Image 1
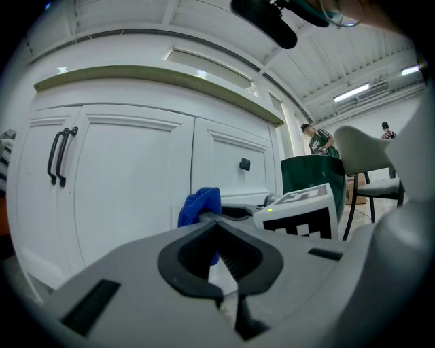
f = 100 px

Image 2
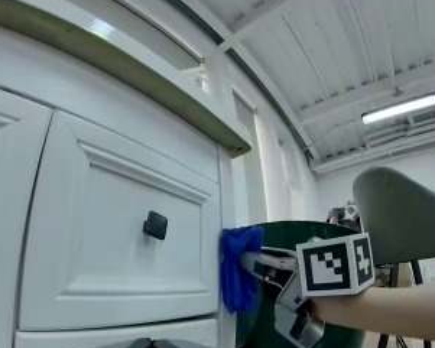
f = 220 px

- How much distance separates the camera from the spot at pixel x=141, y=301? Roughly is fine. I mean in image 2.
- ~198 millimeters
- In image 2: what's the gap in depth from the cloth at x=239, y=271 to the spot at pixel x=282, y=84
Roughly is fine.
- ~2688 millimeters
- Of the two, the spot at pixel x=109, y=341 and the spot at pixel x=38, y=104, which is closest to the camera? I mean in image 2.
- the spot at pixel x=109, y=341
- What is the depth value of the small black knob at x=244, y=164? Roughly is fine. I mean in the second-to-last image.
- ~259 millimeters
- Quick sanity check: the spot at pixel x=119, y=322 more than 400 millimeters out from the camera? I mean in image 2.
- no
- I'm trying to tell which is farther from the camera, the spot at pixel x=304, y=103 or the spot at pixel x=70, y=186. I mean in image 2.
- the spot at pixel x=304, y=103
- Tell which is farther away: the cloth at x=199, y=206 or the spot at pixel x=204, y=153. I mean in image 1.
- the spot at pixel x=204, y=153
